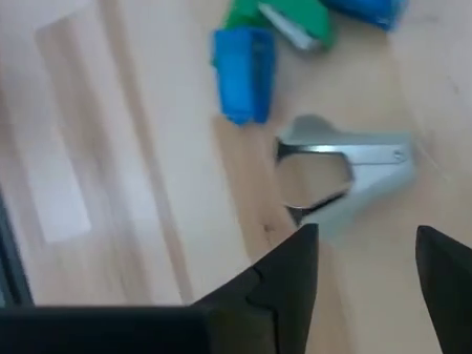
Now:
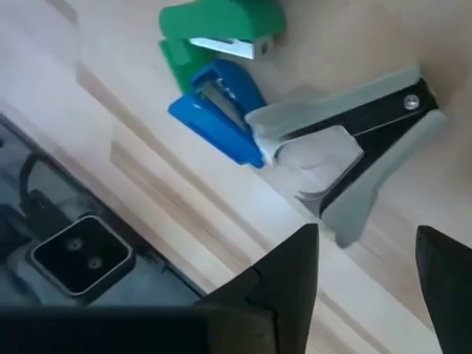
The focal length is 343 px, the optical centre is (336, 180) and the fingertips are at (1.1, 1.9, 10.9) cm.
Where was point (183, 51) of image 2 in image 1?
[250, 7]
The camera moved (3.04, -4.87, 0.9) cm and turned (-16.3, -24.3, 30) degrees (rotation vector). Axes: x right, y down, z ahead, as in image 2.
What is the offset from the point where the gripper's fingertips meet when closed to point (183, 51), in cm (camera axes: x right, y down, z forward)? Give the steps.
Same point in image 1: (250, 7)
Lens distortion: small
Corrected for the turn = (250, 7) rotated by (16.3, 24.3, -30) degrees = (279, -75)
Shift in y = -75 - 51 = -126 px
Pixels from centre = -75 - 180 = -255 px
Depth = (focal length * move down - pixels from centre * move ahead) / shift = (343 * (-4.87) - (-255) * 0.9) / (-126) = (-1670.41 - (-229.5)) / (-126) = -1440.91 / (-126) = 11.4 cm
Right of the camera = (x - centre x) * depth / focal length = (183 - 336) * 11.4 / 343 = -5.1 cm
Down from the camera = (y - centre y) * depth / focal length = (51 - 180) * 11.4 / 343 = -4.3 cm
From the fingertips = (right, down, depth) - fingertips = (-5.1, -4.3, 11.4) - (1.1, 1.9, 10.9) = (-6.2, -6.2, 0.5) cm
Between the fingers? no
